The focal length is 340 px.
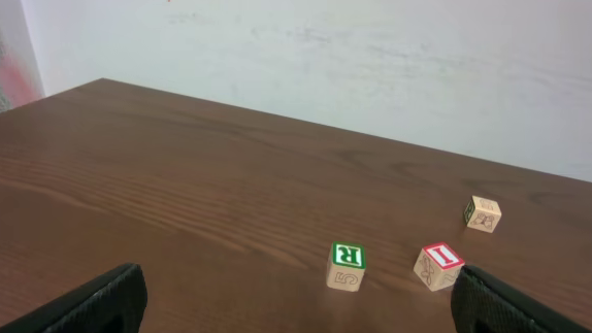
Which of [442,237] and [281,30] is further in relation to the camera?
[281,30]

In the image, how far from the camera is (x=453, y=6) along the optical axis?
0.529 meters

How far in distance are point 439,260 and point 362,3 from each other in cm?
43.9

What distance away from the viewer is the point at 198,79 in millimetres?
702

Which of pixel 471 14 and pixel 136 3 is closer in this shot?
pixel 471 14

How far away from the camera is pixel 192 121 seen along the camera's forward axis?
0.578 m

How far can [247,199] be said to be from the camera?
1.337 ft

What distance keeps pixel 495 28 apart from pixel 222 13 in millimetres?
473

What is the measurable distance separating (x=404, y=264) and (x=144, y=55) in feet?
2.159

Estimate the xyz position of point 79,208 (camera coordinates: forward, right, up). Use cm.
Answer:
(35.8, -23.2, -4.5)

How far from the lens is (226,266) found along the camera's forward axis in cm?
31.6

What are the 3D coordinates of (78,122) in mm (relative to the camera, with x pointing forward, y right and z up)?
(525, -343, 70)

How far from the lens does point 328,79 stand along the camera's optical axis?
2.077 feet

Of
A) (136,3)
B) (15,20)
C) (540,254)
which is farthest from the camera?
(15,20)

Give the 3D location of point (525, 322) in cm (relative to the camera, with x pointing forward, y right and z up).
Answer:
(6.6, 4.6, -3.1)

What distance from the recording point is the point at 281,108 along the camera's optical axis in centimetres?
68.3

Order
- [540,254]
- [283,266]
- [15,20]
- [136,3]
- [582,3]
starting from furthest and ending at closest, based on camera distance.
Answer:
1. [15,20]
2. [136,3]
3. [582,3]
4. [540,254]
5. [283,266]

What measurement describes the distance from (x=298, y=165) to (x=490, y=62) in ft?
1.205

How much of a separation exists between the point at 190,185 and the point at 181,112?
0.231m

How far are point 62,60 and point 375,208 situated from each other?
0.790 m

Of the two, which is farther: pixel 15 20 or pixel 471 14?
pixel 15 20

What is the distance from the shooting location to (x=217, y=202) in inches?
15.61

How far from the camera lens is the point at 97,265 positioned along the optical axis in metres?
0.298
